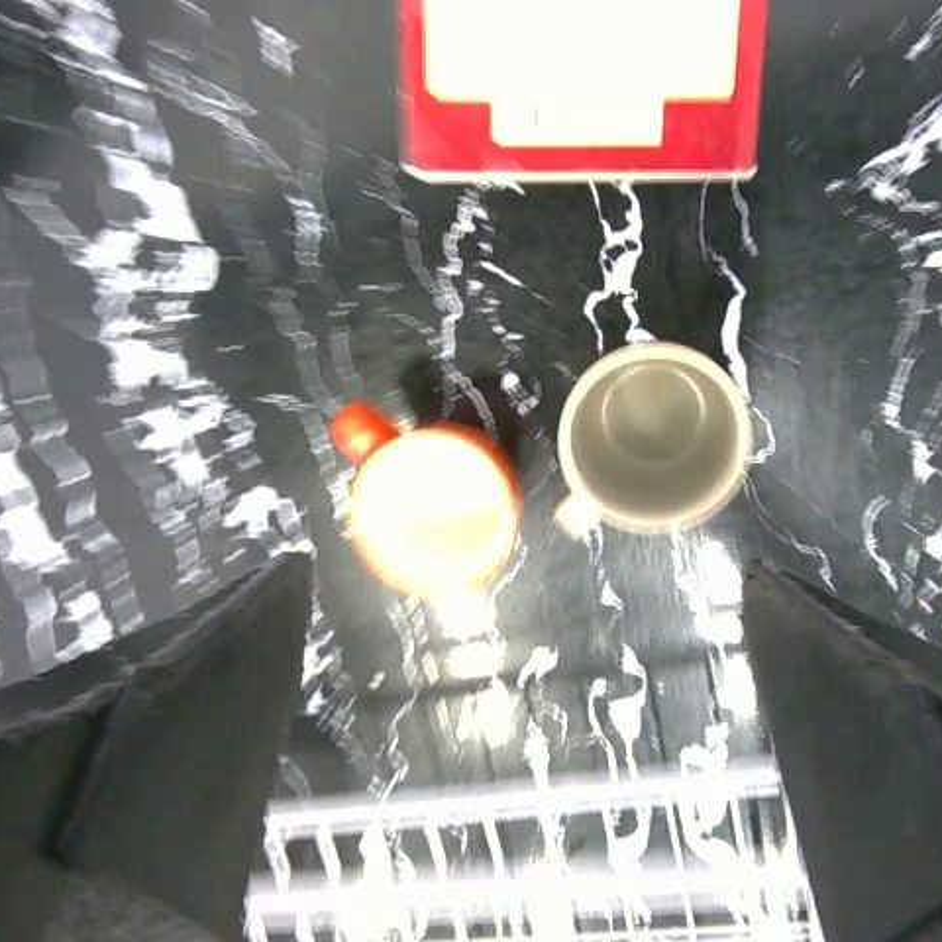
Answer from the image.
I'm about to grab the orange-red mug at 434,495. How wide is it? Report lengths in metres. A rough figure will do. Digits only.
0.06
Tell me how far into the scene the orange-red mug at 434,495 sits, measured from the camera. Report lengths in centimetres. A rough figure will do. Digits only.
29
